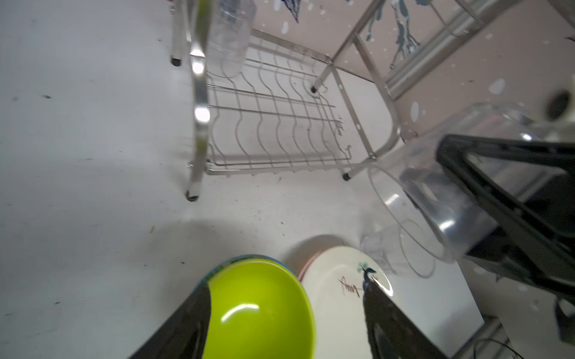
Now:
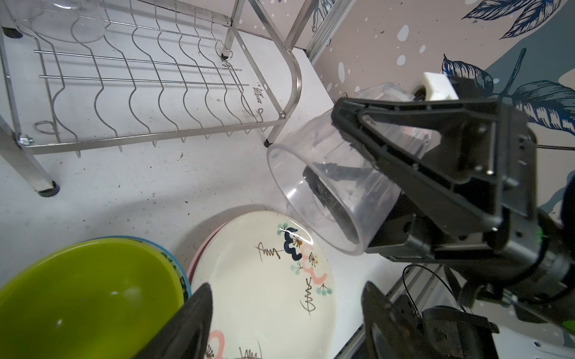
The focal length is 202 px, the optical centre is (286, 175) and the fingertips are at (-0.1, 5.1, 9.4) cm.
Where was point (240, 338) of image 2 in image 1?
out of view
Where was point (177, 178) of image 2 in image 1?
[276, 199]
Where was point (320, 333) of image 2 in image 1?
out of view
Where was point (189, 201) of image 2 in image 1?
[284, 222]
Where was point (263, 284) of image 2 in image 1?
[344, 319]
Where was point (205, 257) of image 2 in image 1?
[305, 284]
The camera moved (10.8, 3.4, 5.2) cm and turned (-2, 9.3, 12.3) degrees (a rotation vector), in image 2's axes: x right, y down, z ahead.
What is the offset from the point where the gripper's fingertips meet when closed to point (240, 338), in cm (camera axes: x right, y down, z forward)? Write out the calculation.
Match in image 1: out of view, so can't triangulate
Depth by eye ≈ 22.8 cm
Right of the camera ≈ -5.2 cm
Down from the camera ≈ 17.3 cm
From the fingertips = (right, down, depth) - fingertips = (-5.2, 17.3, 22.8) - (-0.1, 5.1, 9.4) = (-5.1, 12.2, 13.4) cm
Between the fingers? no
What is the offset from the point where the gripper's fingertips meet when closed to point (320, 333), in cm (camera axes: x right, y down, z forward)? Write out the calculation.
Match in image 1: out of view, so can't triangulate
Depth by eye ≈ 27.0 cm
Right of the camera ≈ 4.5 cm
Down from the camera ≈ 19.9 cm
From the fingertips = (right, down, depth) - fingertips = (4.5, 19.9, 27.0) - (-0.1, 5.1, 9.4) = (4.6, 14.8, 17.6) cm
Between the fingers? no
